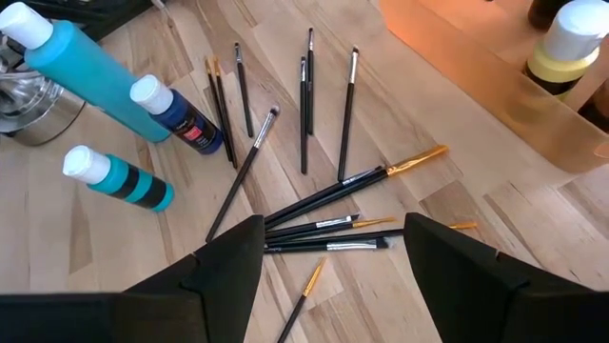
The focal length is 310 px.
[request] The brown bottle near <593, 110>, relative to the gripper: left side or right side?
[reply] right
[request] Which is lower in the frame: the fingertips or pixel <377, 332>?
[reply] pixel <377, 332>
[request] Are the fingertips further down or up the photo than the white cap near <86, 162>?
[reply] down
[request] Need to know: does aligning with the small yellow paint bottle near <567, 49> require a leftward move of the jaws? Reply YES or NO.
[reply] NO
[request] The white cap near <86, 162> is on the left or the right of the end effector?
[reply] left
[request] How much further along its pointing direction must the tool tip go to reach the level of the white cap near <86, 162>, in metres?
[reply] approximately 0.133 metres
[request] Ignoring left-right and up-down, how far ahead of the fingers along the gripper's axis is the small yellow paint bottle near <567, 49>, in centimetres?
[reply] approximately 9.7 centimetres
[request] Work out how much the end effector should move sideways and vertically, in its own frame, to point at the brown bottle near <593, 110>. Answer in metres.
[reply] right 0.163 metres, up 0.024 metres
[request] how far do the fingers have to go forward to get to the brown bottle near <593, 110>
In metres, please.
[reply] approximately 0.094 metres
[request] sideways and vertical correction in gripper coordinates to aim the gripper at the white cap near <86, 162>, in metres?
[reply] left 0.189 metres, down 0.023 metres
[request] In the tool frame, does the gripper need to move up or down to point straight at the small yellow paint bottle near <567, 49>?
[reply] up
